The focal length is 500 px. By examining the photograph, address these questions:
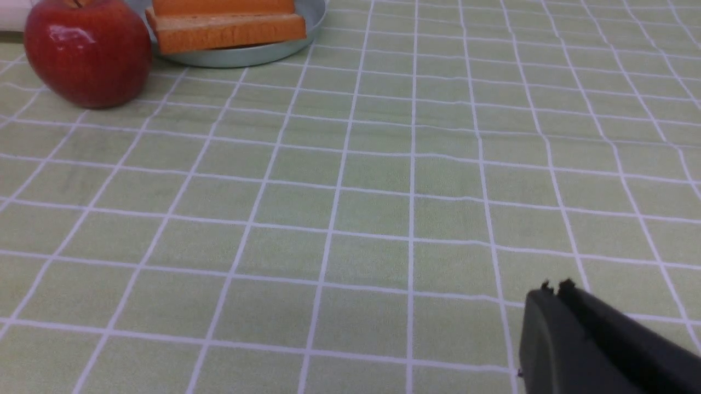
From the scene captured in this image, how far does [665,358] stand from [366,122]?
301 millimetres

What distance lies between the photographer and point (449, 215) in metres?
0.299

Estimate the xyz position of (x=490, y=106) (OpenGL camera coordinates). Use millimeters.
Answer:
(102, 79, -392)

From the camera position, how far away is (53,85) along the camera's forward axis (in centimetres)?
33.8

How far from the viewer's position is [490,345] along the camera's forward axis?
236 mm

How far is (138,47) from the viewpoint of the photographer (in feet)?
1.137

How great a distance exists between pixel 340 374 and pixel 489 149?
197 millimetres

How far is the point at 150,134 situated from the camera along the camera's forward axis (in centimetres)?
34.5

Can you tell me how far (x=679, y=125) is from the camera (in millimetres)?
382

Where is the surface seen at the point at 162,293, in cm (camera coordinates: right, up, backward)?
(-10.0, -4.4, -25.1)

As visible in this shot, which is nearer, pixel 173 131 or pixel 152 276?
pixel 152 276

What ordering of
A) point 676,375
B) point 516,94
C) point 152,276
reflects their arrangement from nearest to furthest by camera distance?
point 676,375, point 152,276, point 516,94

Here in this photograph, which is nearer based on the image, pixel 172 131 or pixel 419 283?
pixel 419 283

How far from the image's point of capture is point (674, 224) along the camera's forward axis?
0.301 metres

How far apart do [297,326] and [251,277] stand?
40 mm

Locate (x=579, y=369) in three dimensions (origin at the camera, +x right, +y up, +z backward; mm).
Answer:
(36, -27, -82)

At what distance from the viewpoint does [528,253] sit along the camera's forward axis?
0.279 m

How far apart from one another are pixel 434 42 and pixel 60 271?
361 millimetres

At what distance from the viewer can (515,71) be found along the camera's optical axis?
0.435 metres

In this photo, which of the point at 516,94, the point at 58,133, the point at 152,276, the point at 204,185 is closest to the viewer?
the point at 152,276

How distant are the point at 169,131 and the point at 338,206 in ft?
0.461

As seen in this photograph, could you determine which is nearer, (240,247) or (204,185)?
(240,247)

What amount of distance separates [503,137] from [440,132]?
4.6 cm
